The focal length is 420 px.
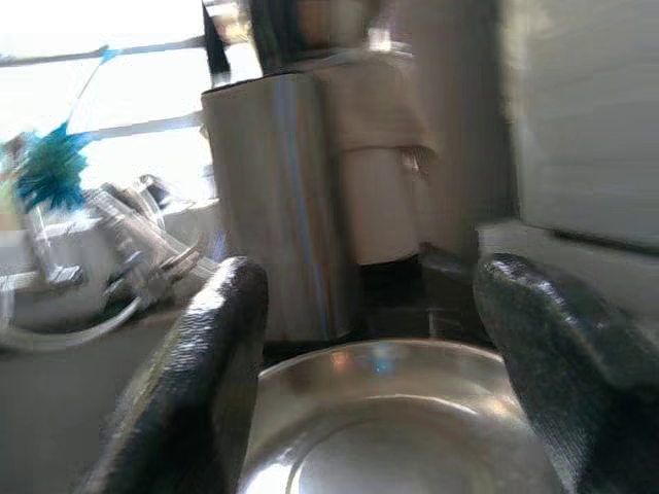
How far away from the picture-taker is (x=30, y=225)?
52.0cm

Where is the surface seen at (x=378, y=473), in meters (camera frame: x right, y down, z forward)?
(0.028, 0.127, 0.223)

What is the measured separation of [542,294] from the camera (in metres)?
0.072

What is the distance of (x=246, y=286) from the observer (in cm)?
8.4

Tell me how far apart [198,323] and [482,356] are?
228 mm

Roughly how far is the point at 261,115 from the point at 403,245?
25.8cm

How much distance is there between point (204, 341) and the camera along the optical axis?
6.4 centimetres

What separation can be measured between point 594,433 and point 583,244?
1.539ft

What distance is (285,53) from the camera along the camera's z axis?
0.465 metres

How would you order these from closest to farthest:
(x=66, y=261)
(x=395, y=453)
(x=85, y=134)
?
(x=395, y=453) < (x=85, y=134) < (x=66, y=261)

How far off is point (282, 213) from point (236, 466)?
0.294 metres

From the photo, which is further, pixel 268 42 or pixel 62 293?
pixel 62 293

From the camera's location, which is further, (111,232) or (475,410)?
(111,232)

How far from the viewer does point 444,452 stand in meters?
0.229

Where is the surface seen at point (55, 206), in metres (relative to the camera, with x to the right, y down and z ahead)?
(-0.265, -0.035, 0.399)

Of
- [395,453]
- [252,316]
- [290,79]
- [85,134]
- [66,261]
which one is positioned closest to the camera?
[252,316]

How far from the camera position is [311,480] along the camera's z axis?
0.724ft

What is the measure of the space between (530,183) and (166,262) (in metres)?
0.448

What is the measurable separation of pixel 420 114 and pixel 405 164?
0.061 meters

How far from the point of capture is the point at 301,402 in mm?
269

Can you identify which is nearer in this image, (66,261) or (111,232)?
(111,232)

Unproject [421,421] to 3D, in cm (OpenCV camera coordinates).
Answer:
(5.8, 11.1, 25.2)

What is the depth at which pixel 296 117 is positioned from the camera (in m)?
0.344
